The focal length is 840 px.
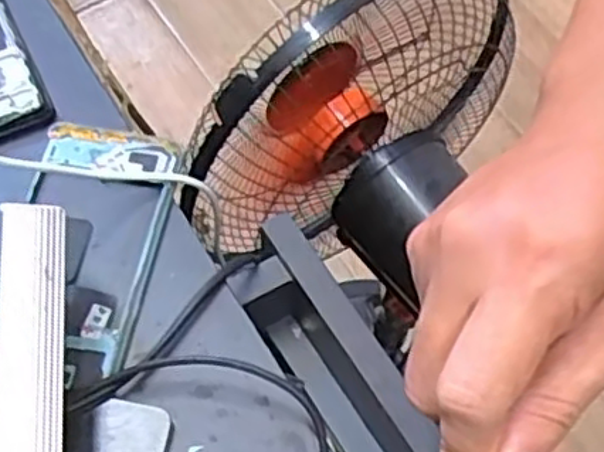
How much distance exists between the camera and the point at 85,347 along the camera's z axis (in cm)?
38.2

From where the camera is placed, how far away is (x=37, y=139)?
44.3 centimetres

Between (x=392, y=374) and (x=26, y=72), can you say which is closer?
(x=392, y=374)

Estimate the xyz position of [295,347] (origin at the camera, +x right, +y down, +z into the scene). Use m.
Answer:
(-0.004, 0.067, 0.456)

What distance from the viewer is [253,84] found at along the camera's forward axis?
62.5 cm

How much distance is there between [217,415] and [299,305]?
0.11 meters

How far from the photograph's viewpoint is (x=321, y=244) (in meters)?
0.86

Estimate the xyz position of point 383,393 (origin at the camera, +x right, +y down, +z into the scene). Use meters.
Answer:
(0.040, 0.083, 0.412)

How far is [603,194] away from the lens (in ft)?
0.86

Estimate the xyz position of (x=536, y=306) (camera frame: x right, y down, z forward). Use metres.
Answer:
(0.068, 0.024, 0.250)

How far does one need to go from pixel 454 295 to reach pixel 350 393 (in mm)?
190

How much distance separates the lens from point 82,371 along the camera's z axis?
1.238 feet

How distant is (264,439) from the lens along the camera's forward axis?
36.5 cm

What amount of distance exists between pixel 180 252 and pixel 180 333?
46mm

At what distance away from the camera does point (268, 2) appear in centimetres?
156.8

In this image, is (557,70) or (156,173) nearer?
(557,70)

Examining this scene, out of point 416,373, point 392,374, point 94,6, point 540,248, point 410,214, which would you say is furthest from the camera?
point 94,6

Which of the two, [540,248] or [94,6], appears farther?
[94,6]

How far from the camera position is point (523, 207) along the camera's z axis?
0.26 metres

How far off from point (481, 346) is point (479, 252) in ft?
0.09

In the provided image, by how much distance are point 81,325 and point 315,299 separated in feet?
0.39

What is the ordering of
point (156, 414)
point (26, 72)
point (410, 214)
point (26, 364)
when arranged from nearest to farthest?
point (26, 364)
point (156, 414)
point (26, 72)
point (410, 214)

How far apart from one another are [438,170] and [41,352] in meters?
0.44
